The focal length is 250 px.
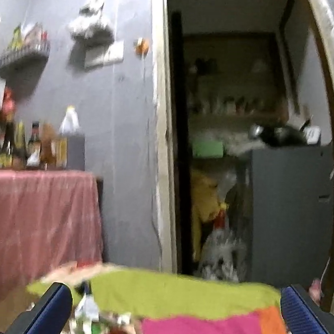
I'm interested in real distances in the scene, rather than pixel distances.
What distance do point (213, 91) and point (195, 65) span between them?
312 mm

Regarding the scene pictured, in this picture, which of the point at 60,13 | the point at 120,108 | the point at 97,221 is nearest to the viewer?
the point at 97,221

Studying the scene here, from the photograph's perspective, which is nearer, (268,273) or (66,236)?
(66,236)

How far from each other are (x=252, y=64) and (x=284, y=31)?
46.3cm

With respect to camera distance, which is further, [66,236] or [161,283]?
[66,236]

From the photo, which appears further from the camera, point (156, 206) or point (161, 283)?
point (156, 206)

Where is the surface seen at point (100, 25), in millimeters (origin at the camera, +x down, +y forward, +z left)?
(-589, 880, 267)

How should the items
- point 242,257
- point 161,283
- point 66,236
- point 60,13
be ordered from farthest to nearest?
1. point 242,257
2. point 60,13
3. point 66,236
4. point 161,283

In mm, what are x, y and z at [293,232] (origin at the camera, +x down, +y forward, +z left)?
(308, 1112, -637)

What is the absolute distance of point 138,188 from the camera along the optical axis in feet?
2.955

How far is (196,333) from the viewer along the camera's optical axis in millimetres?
264

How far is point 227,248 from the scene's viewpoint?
1665 millimetres

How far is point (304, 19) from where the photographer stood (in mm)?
1330

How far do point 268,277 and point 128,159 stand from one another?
0.904 metres

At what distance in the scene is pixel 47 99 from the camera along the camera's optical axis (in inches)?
39.43

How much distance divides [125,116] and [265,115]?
1532mm

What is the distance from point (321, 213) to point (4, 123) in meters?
1.544

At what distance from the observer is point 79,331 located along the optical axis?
223mm

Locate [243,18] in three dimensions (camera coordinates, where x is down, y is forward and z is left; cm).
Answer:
(-135.9, 187.4, -64.9)

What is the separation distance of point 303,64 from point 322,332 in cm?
194.5

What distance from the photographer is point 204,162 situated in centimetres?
204.2

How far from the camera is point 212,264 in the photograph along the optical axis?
1.626 m

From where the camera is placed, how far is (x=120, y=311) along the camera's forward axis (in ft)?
1.115
